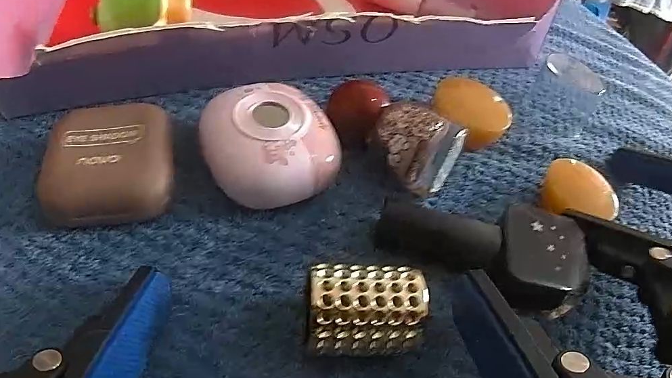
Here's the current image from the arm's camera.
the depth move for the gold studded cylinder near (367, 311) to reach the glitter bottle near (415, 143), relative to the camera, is farther
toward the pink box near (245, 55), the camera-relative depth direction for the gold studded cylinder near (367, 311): farther
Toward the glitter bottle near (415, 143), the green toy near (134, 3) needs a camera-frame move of 0.118m to the right, 0.067m down and 0.030m back.
